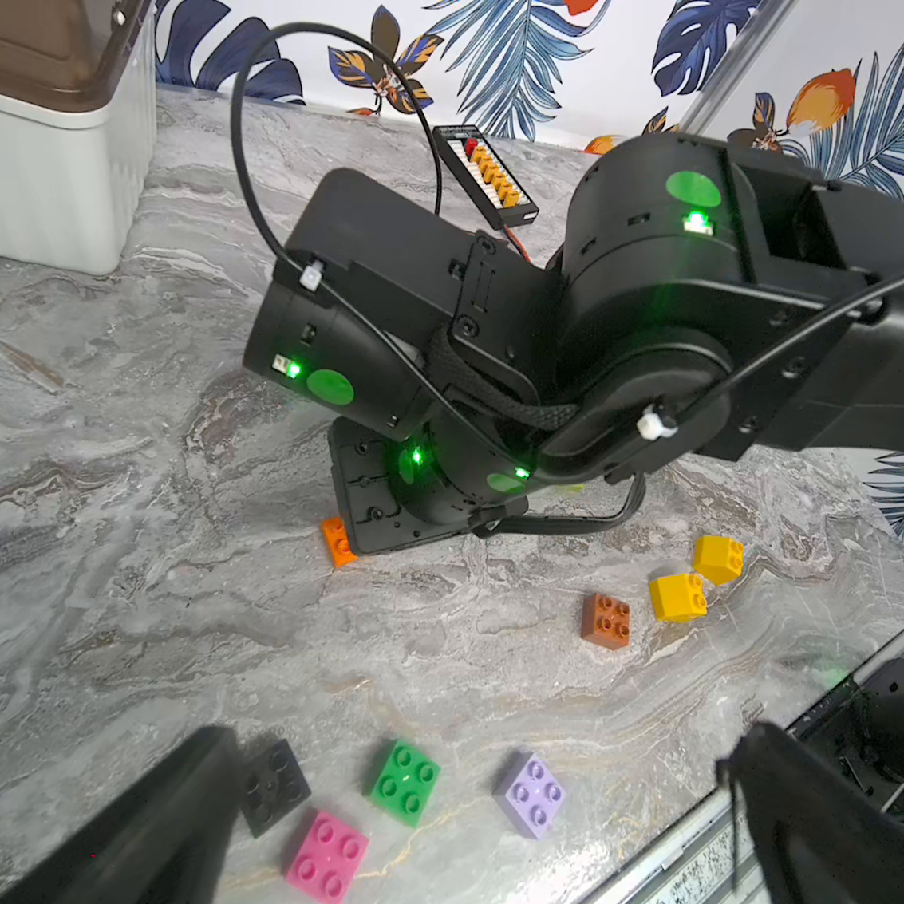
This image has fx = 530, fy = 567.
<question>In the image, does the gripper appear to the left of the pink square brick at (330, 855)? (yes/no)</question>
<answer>No</answer>
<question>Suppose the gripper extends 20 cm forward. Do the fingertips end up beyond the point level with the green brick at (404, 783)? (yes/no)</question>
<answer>Yes</answer>
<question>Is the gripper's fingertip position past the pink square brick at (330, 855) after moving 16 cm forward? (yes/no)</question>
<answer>Yes</answer>
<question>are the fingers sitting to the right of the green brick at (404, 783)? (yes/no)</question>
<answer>Yes</answer>
